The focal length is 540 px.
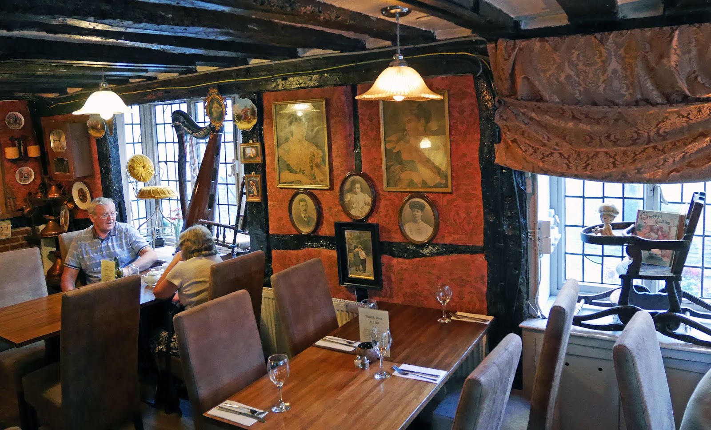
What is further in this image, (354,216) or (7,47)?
(354,216)

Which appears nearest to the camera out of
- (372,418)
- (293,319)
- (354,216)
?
(372,418)

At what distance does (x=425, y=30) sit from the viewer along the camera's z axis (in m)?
3.05

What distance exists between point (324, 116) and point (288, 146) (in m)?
0.40

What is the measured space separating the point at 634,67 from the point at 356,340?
1.92 metres

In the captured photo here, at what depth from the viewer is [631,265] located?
9.46ft

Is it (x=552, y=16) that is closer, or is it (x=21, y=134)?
(x=552, y=16)

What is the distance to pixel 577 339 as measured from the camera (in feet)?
9.87

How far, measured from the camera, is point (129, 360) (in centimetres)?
318

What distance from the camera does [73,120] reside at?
5637 mm

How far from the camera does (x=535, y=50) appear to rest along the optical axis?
2758 mm

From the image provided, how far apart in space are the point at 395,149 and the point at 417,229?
0.52 meters

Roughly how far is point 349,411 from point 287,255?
6.58 ft

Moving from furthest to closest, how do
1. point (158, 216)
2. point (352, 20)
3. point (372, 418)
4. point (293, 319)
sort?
point (158, 216) > point (293, 319) > point (352, 20) > point (372, 418)

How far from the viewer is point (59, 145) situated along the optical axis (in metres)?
5.77

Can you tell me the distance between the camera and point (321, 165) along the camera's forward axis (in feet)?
12.3

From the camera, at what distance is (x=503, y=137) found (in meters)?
2.98

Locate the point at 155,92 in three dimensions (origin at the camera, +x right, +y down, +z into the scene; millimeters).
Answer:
(-1769, -1088, 4801)

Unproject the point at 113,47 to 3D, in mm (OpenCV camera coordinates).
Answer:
(-1520, -1049, 3400)

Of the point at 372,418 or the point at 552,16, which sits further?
the point at 552,16

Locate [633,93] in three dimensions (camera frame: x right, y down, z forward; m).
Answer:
(1.32, -0.58, 2.58)

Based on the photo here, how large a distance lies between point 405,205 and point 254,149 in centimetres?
133

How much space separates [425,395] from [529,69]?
66.8 inches
